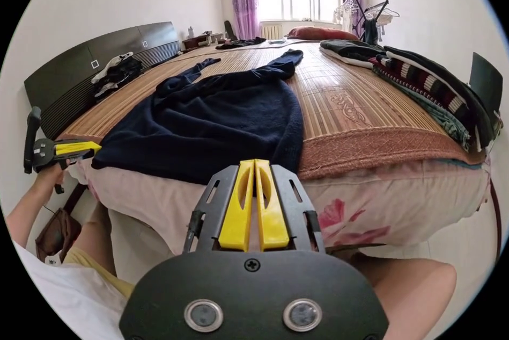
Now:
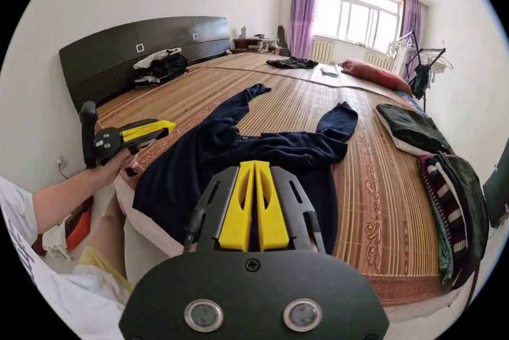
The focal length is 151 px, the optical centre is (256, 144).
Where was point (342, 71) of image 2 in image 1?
[288, 38]
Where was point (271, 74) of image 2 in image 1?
[220, 52]
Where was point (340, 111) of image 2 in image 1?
[286, 55]
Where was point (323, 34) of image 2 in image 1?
[269, 18]
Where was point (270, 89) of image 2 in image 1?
[219, 59]
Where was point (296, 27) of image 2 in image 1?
[242, 18]
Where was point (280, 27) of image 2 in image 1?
[226, 21]
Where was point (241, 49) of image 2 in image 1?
[192, 48]
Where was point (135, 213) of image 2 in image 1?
[100, 179]
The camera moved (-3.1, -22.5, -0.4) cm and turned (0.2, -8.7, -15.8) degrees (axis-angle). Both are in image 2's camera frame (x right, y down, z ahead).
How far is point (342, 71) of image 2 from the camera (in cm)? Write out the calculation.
Match in image 1: (288, 38)
Lens distortion: too large to triangulate
Depth by eye ≈ 127.6 cm
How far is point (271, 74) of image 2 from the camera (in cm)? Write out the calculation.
Match in image 1: (220, 52)
Lens distortion: too large to triangulate
Depth by eye ≈ 112.7 cm
